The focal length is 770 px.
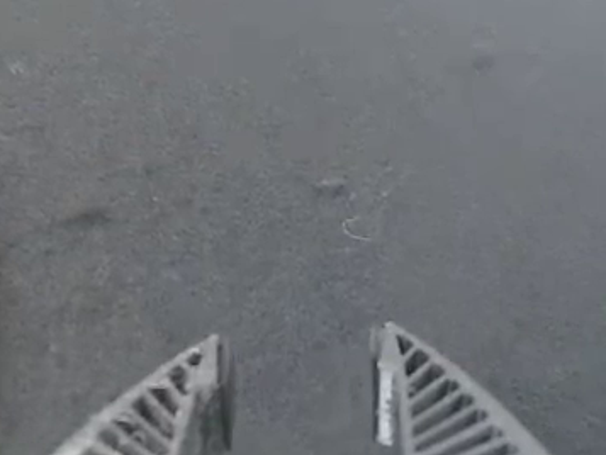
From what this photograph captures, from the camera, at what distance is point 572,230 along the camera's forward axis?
0.28 m

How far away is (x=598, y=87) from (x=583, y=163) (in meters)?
0.05

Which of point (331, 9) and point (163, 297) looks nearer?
point (163, 297)

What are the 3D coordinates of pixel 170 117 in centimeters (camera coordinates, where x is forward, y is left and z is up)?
(29.8, 5.1, 4.2)

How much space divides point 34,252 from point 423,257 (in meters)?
0.13

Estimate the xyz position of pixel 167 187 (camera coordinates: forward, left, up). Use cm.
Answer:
(27.4, 4.8, 1.4)

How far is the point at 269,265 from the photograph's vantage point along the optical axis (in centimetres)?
25.5

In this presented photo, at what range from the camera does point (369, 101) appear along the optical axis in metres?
0.31

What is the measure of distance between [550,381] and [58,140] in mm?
190

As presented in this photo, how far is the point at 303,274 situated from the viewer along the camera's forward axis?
0.833 ft

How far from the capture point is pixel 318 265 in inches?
10.13

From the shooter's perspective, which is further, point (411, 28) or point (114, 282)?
point (411, 28)

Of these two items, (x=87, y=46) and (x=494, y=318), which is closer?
(x=494, y=318)

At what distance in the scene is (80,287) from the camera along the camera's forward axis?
0.24m

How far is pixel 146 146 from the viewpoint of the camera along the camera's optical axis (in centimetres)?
28.7

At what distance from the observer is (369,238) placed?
267 millimetres

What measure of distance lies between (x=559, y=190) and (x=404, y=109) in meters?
0.07

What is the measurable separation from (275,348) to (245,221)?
0.05m

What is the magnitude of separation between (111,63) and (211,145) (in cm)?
6.2

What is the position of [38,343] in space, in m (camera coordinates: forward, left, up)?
(0.229, 0.079, -0.035)

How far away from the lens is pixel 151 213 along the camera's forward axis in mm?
266
